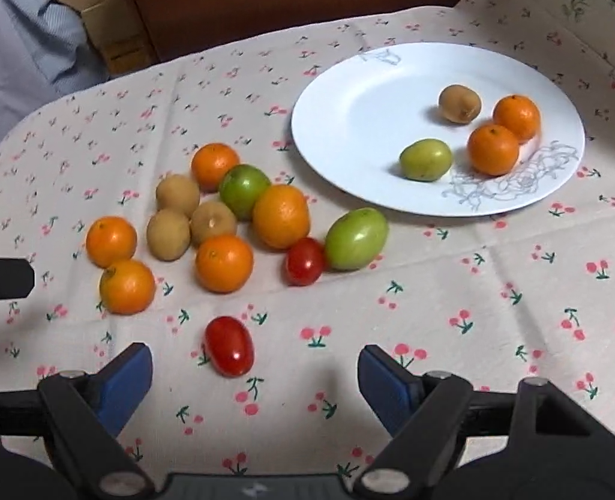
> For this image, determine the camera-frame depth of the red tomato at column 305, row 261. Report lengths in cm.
I'd estimate 21.9 centimeters.
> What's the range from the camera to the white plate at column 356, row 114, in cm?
Close to 31.2 centimeters.
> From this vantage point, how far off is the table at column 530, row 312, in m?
I'd estimate 0.192 meters.
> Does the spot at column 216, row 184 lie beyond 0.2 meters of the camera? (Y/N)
Y.
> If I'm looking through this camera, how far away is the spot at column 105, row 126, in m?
Around 0.380 meters.
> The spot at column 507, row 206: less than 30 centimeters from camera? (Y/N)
Y.
